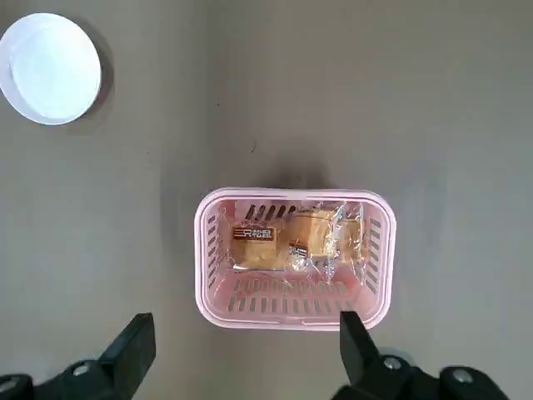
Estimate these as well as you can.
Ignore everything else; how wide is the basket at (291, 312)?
Looks like 27.7 cm.

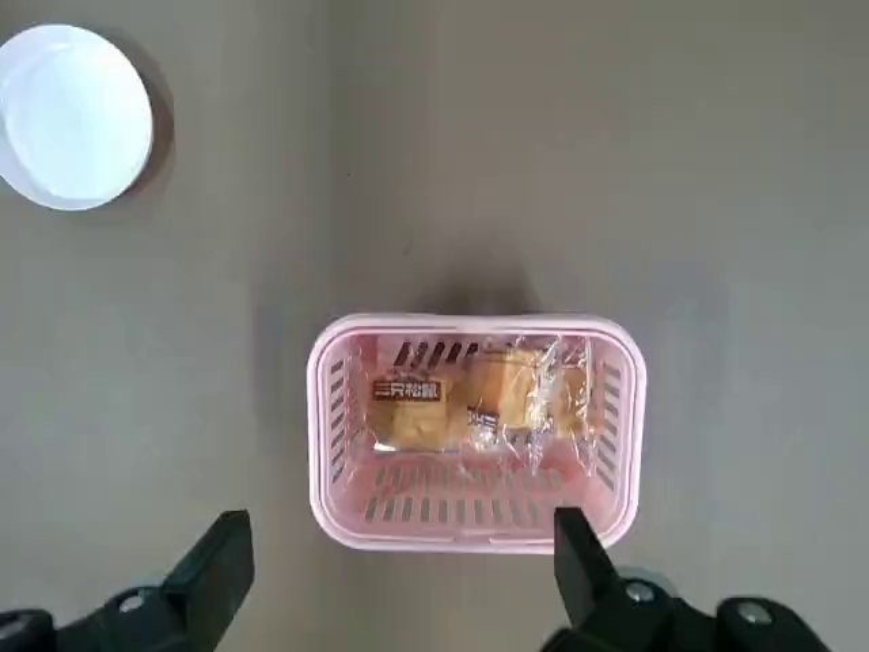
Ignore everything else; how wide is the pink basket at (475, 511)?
Looks like 28.0 cm.

